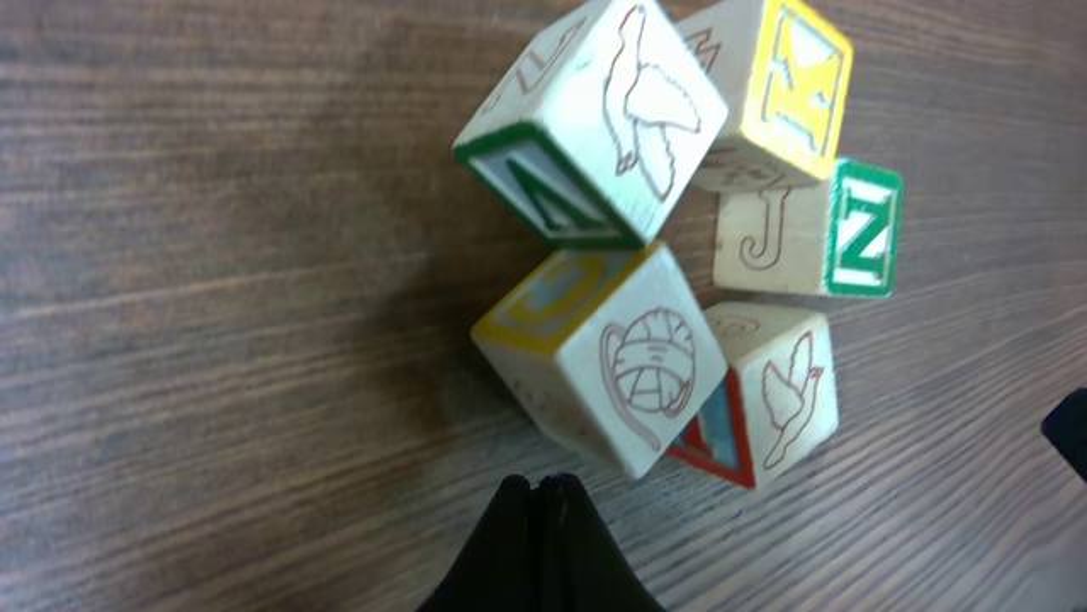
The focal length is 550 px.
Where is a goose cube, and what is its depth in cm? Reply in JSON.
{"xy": [768, 419], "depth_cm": 11.1}
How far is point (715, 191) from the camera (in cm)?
13.4
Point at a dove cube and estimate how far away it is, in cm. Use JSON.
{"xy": [586, 136], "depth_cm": 8.0}
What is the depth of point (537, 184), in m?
0.09
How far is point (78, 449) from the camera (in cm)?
7.6
